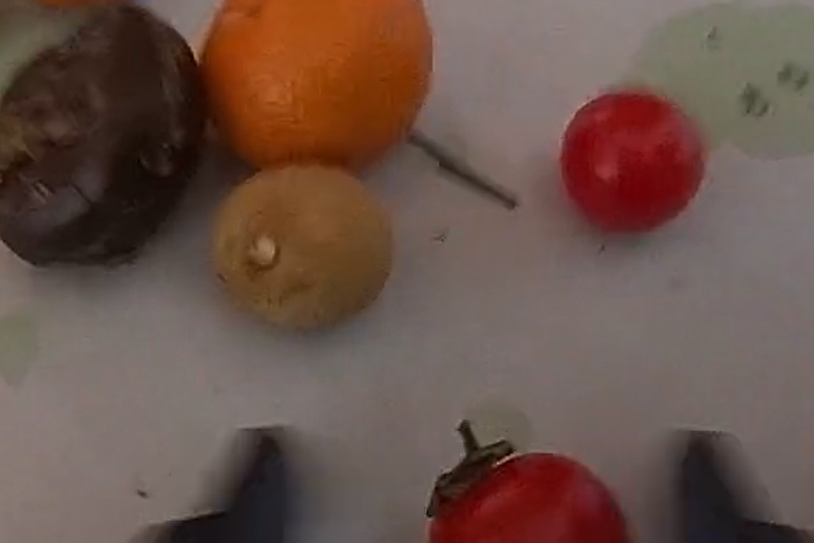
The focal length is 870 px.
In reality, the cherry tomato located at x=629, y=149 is 0.03 m wide.
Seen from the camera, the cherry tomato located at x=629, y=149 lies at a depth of 0.15 m.
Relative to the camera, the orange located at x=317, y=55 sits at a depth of 0.14 m.
